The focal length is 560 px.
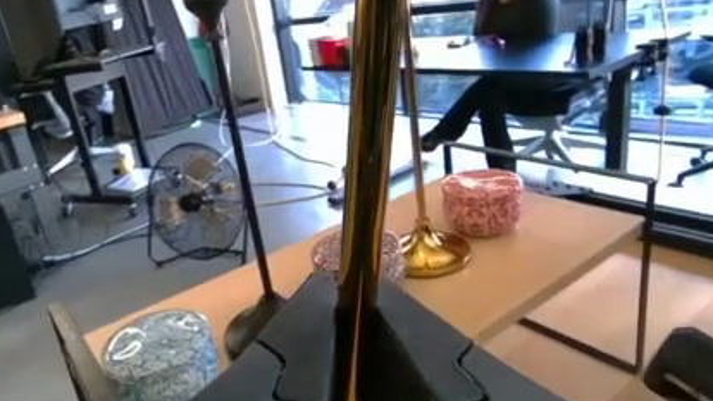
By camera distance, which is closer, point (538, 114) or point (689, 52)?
point (538, 114)

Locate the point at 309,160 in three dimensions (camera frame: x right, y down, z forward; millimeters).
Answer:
(-349, -281, 3955)

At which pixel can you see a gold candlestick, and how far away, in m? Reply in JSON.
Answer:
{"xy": [364, 143], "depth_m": 0.082}

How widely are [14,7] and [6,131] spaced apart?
2.007 meters

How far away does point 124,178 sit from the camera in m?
3.538

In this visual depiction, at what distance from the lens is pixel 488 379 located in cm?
6.7

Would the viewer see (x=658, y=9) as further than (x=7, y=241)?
Yes

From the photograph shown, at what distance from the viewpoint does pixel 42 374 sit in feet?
6.417

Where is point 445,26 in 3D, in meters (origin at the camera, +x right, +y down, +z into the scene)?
(0.614, -1.237, 4.059)

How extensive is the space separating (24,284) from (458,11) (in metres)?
3.210

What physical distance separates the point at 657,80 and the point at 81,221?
3139mm

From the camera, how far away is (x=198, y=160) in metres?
2.683

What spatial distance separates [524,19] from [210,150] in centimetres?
161.5

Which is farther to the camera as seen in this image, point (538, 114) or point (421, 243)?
point (538, 114)

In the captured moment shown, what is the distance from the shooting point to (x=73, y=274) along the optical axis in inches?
105.90

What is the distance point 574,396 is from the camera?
498 millimetres

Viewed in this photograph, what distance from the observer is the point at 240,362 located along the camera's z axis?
0.067 m

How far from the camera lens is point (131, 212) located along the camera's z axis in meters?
3.345
